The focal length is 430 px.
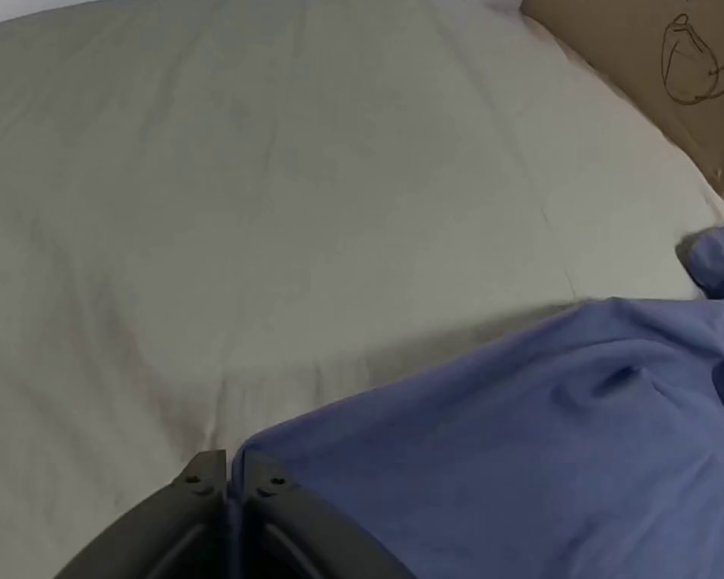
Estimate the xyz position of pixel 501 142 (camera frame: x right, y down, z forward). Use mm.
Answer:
(135, -132, 382)

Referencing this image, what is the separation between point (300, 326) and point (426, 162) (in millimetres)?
185

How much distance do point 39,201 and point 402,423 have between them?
278mm

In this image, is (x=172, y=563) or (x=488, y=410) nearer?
(x=172, y=563)

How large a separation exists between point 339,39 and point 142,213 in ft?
1.199

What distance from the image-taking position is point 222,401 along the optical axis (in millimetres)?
191

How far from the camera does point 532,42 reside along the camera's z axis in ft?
2.067

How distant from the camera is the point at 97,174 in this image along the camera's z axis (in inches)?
10.43

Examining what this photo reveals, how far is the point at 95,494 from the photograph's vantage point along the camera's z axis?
15.0cm

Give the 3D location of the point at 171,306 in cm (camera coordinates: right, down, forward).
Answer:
(-10.1, 1.0, 21.4)

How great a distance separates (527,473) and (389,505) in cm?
7.2

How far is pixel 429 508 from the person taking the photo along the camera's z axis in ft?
0.571

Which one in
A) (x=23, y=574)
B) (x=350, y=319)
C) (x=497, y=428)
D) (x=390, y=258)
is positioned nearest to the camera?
(x=23, y=574)

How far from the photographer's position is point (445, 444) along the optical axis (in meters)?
0.192

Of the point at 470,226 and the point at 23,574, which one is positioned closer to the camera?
the point at 23,574

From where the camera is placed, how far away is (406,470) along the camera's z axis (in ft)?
0.595

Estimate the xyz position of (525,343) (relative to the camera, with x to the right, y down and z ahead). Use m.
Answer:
(0.091, 0.029, 0.230)

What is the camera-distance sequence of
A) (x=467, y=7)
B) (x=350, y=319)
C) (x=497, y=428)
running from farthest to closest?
(x=467, y=7)
(x=350, y=319)
(x=497, y=428)

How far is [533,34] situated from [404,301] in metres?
0.693

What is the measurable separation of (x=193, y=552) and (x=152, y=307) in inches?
6.72

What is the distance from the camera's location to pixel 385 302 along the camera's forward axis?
0.245m

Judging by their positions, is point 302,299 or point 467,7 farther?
point 467,7

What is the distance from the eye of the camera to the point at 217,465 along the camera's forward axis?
0.097m
